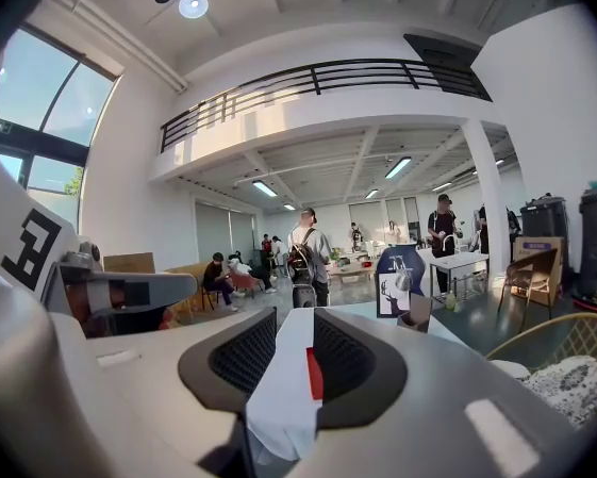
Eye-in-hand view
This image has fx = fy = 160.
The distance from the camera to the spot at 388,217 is 4.25 meters.
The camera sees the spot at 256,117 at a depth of 1.73 meters.
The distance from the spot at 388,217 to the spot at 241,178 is 4.09 meters.
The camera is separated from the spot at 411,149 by 2.65 meters.
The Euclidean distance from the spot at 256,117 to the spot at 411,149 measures 3.04 meters.
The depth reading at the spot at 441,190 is 3.84 meters.
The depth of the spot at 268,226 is 4.91 meters.
